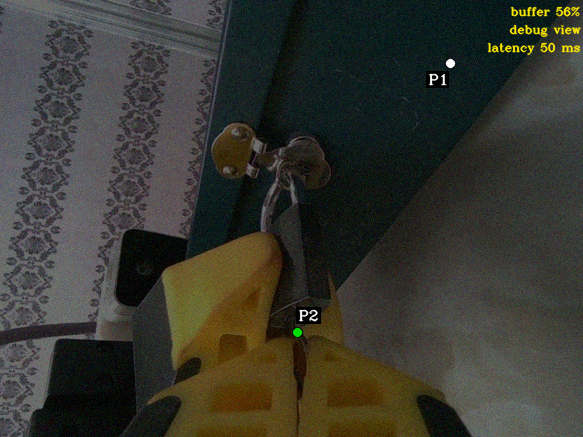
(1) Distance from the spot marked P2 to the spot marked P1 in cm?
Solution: 8.8 cm
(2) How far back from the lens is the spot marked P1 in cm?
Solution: 10.3 cm
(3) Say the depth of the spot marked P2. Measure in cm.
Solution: 9.3 cm
